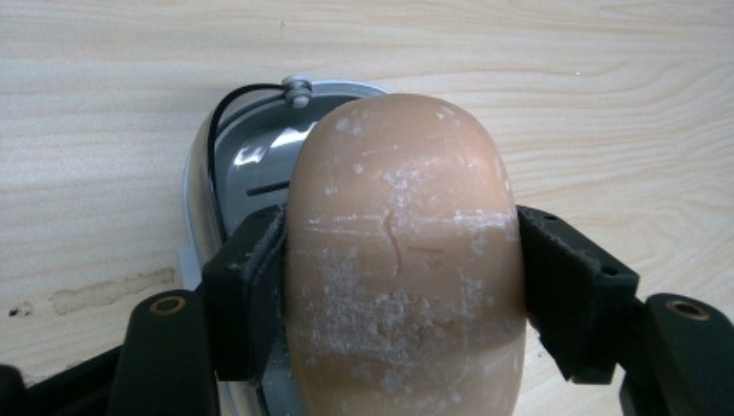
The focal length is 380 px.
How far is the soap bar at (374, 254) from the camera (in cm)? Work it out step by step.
True size ≈ 5.1 cm
Opposite edges: (286, 254), (520, 254)
Apparent size = 520 - 286 = 234 px
Distance from the camera = focal length * true size / apparent size = 380 * 5.1 / 234 = 8.3 cm
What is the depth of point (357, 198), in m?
0.08
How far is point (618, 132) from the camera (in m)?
0.27
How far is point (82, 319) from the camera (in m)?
0.13
